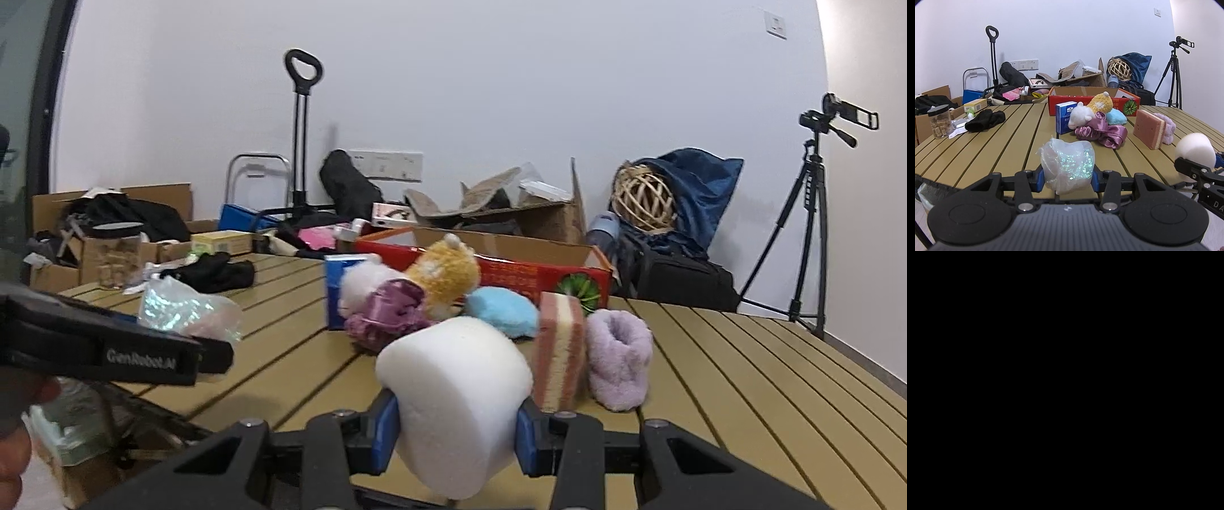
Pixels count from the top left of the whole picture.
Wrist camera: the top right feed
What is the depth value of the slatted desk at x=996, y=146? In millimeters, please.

302 millimeters, roughly.

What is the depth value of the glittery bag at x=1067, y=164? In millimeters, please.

122 millimeters, roughly.

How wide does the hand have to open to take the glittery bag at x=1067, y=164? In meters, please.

Close to 0.048 meters.

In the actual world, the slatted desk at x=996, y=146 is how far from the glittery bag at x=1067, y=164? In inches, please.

I'd say 9.7 inches.

